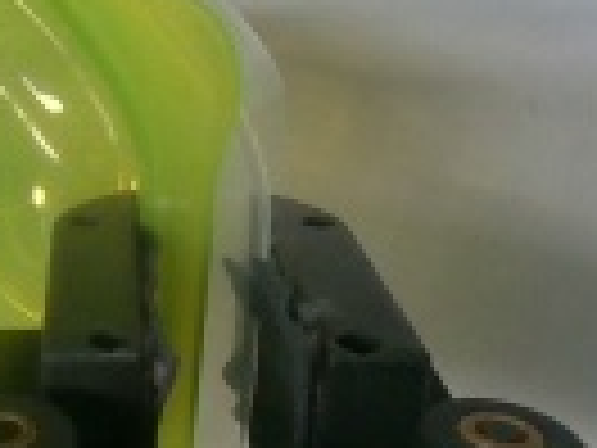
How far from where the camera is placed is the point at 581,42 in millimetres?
182

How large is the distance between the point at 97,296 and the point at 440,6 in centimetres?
12.5

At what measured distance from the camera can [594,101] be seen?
17.8 cm

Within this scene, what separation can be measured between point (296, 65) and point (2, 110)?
0.084m

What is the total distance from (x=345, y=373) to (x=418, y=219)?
0.105 m

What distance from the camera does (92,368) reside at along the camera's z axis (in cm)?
7.5

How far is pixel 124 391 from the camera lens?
2.97 inches

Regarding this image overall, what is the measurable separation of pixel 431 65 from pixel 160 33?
9.1 cm

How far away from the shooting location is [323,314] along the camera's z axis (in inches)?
3.31

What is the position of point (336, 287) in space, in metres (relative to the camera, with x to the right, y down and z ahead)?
(0.003, 0.006, 0.089)

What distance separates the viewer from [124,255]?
0.307 feet

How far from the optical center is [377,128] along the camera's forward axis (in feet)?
0.618

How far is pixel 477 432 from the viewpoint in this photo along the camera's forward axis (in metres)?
0.078

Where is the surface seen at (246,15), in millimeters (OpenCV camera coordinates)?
(-11, -43, 205)

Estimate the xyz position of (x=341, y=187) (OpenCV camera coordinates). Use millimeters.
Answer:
(7, -7, 187)

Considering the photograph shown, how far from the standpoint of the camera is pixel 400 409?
3.10 inches
